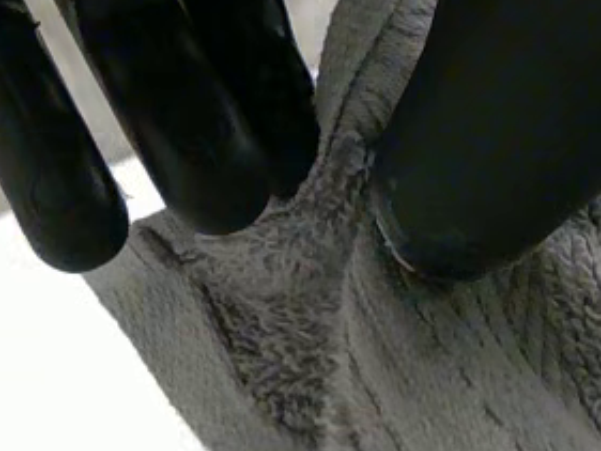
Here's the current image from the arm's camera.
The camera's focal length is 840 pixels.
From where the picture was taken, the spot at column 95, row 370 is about 36.7 cm away.
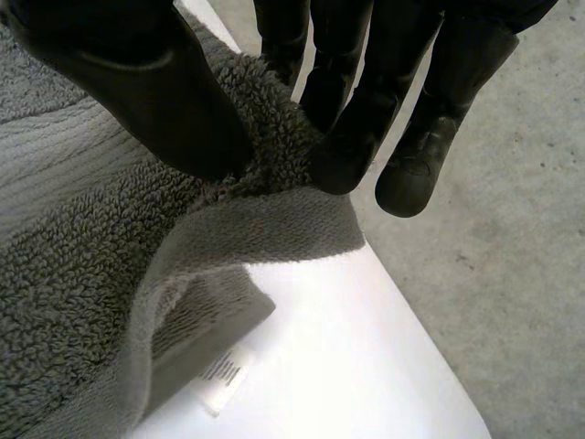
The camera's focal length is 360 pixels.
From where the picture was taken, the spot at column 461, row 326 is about 53.8 cm away.
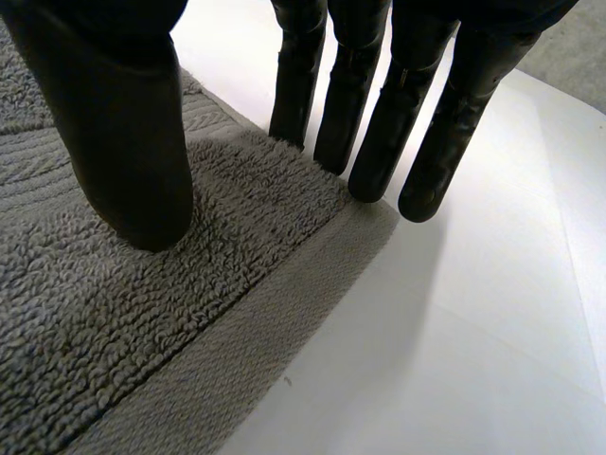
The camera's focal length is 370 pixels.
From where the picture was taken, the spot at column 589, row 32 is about 48.3 cm away.
